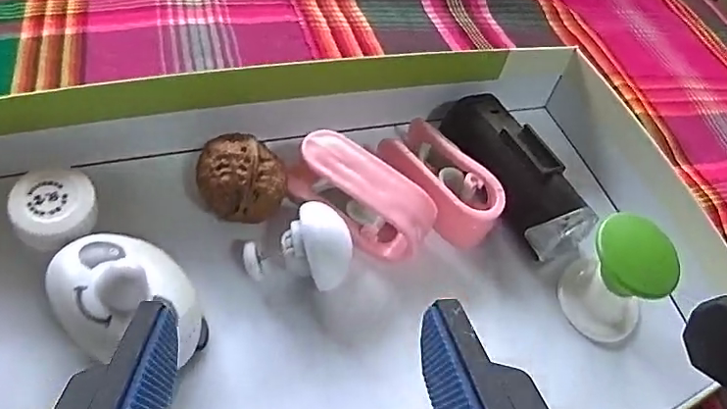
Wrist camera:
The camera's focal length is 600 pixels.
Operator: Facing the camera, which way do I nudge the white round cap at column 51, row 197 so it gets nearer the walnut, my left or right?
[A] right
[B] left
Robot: B
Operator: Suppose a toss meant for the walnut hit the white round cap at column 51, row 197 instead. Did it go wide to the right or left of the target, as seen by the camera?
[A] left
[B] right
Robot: A
